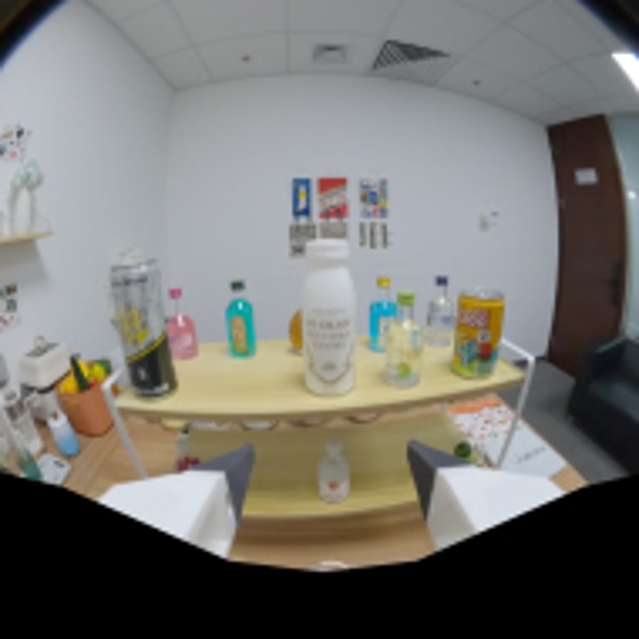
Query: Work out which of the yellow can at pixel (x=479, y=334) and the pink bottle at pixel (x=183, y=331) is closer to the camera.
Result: The yellow can.
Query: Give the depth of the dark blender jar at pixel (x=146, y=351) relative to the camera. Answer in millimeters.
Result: ~254mm.
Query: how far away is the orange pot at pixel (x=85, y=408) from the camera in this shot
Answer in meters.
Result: ~0.57m.
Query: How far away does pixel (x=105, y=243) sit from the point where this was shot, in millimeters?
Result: ~1164mm.
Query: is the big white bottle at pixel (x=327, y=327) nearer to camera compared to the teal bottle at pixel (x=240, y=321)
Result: Yes.
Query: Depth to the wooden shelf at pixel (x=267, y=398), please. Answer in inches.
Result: ~11in.
